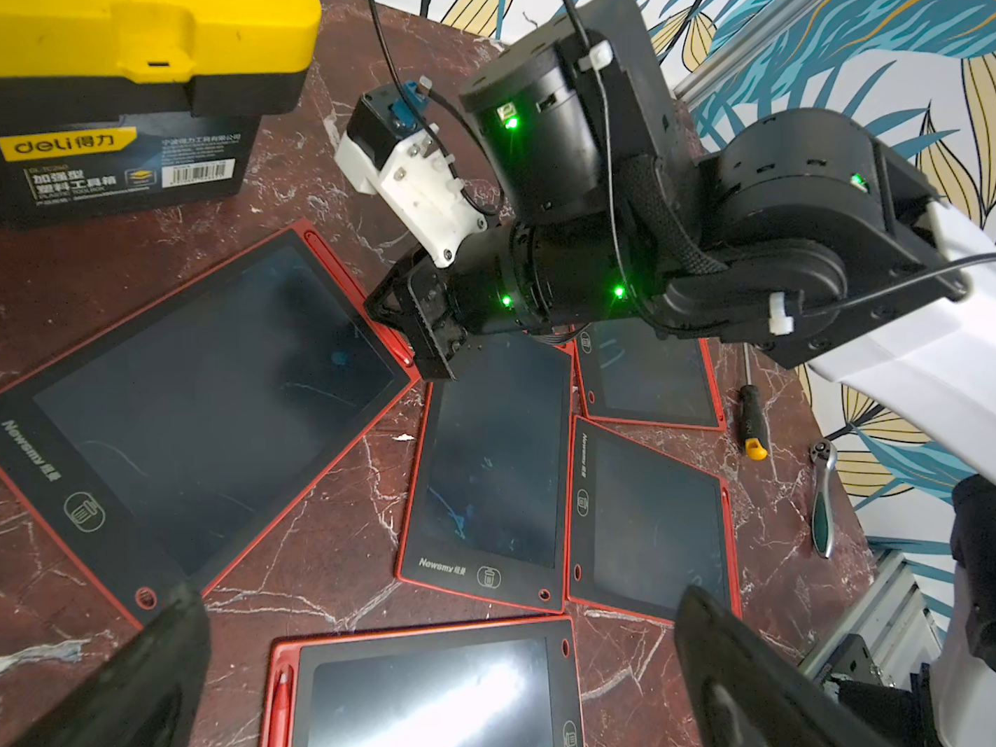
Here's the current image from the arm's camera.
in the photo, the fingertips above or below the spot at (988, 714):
Above.
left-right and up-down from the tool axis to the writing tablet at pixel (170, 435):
15.5 cm left, 7.8 cm down.
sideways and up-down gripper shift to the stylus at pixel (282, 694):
8.7 cm left, 18.9 cm down.
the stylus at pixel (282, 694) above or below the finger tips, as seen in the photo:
Below.
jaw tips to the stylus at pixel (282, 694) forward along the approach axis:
8.5 cm.
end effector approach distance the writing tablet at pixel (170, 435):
15.5 cm.
